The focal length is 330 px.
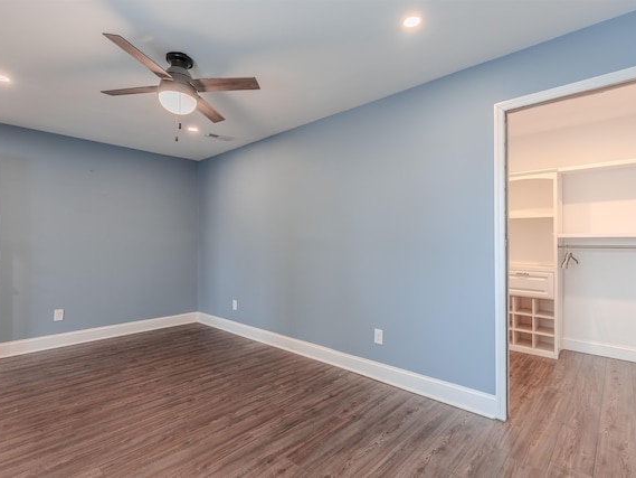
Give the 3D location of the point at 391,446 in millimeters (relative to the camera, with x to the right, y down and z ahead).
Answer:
(468, 1307, 2073)

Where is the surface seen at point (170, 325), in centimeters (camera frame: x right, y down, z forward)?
(-222, 130, 501)

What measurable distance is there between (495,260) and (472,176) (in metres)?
0.65

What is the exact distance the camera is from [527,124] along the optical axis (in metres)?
3.72

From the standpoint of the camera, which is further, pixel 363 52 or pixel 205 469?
pixel 363 52

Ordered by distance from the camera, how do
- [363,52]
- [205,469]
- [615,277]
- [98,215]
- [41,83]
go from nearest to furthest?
1. [205,469]
2. [363,52]
3. [41,83]
4. [615,277]
5. [98,215]

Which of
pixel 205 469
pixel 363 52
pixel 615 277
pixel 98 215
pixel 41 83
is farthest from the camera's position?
pixel 98 215

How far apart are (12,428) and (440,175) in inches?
142

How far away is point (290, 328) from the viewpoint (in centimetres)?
390

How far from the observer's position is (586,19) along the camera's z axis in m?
1.95

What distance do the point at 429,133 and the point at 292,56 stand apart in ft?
4.11

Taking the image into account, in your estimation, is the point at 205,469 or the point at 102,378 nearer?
the point at 205,469

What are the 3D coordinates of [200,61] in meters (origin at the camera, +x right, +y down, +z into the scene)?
(-0.86, -1.31, 2.44)

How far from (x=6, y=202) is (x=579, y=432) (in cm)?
573

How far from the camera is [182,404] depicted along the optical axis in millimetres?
2627

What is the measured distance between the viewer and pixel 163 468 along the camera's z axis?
189cm

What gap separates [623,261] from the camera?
3506mm

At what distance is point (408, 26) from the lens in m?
2.04

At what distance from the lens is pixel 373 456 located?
6.50ft

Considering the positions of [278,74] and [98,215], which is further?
[98,215]

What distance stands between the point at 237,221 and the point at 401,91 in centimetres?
278

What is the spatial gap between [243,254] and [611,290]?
440 centimetres

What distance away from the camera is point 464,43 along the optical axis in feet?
7.20
